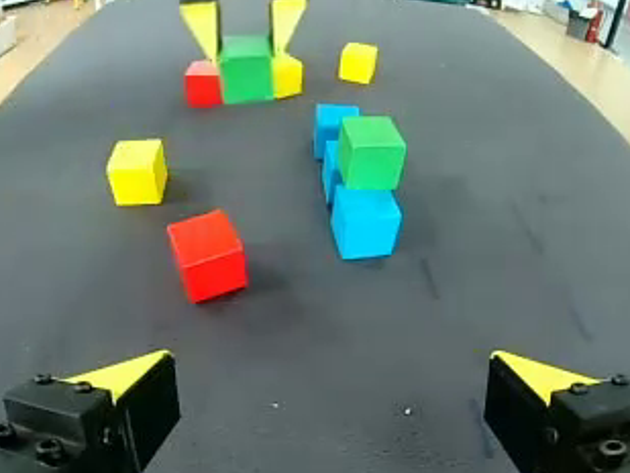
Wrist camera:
[request] What's the camera depth reading for the yellow cube at (137, 166) in m?
[reply] That's 0.233 meters.
[request] I'm wondering whether the red cube at (204, 241) is less wide than 0.05 meters. Return a boolean.
[reply] True
[request] depth from camera for the blue cube at (363, 221)
Give it in m.
[reply] The depth is 0.223 meters.
